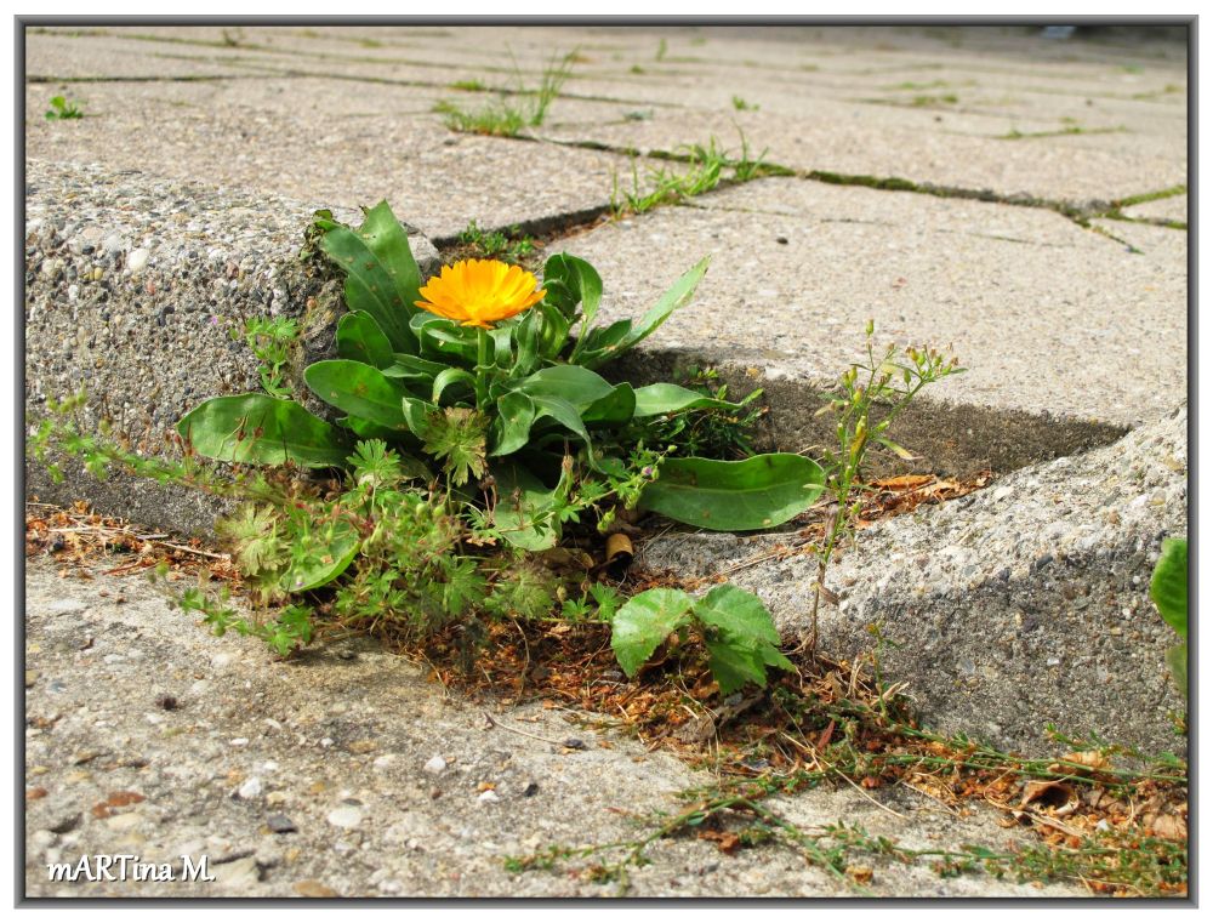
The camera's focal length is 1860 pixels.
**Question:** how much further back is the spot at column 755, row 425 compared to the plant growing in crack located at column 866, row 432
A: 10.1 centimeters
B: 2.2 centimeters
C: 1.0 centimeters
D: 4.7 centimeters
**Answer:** A

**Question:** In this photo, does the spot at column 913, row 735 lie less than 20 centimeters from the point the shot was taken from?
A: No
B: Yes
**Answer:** A

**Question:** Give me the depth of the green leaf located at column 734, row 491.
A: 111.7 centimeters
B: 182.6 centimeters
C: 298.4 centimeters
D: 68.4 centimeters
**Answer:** D

